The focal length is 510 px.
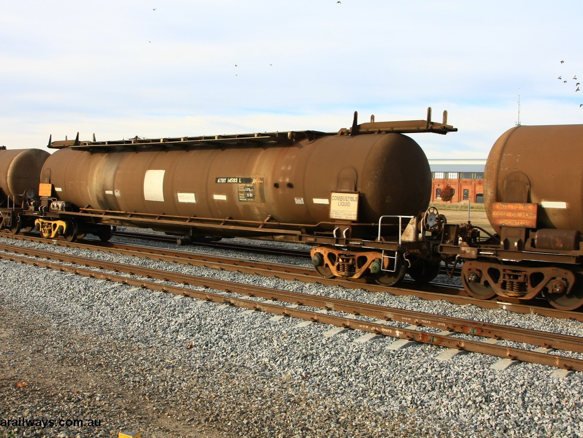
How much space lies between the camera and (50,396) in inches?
225

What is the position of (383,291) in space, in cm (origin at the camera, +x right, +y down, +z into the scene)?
(203, 159, 1120)

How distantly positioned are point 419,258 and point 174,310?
19.3ft

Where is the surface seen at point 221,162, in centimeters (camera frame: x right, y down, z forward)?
(-197, -161, 1426)

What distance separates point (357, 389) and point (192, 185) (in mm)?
9933

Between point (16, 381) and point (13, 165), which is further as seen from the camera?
point (13, 165)

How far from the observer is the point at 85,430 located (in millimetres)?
4947

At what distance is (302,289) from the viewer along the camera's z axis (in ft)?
37.3

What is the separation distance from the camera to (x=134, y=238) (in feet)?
72.2

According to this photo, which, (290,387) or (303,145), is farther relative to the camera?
(303,145)

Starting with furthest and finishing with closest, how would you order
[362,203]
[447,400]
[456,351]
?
[362,203], [456,351], [447,400]

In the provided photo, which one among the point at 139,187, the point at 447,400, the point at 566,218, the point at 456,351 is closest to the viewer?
the point at 447,400

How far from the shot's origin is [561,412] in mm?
5383

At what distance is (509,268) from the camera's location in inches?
396

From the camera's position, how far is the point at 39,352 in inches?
285

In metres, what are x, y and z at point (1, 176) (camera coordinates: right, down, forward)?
(-12.77, -1.88, 22.04)

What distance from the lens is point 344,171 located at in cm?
1174

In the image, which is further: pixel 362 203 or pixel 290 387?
pixel 362 203

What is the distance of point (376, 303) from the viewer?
10.2 meters

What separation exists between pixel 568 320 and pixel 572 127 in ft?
12.0

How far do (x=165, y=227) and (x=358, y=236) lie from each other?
295 inches

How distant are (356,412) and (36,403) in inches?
137

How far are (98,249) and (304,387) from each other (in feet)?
41.6
